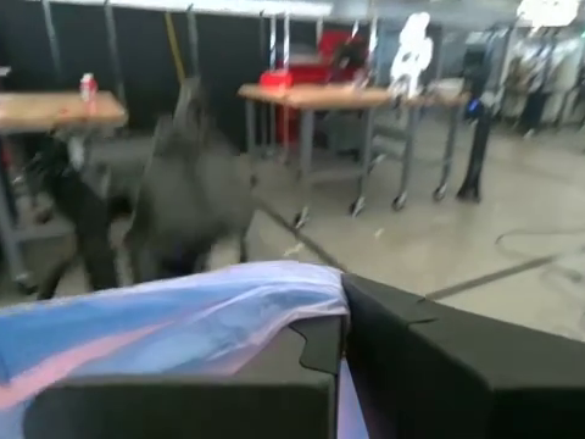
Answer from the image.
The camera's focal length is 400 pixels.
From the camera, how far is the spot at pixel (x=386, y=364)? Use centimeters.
6.1 centimeters
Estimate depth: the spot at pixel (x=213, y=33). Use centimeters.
434.9 centimeters
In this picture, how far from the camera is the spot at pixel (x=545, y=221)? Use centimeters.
337.0 centimeters
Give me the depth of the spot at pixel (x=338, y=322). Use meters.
0.078 meters
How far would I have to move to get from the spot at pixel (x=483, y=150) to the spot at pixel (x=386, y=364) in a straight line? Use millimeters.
4139 millimeters
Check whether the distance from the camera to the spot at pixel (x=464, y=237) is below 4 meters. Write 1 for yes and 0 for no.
1
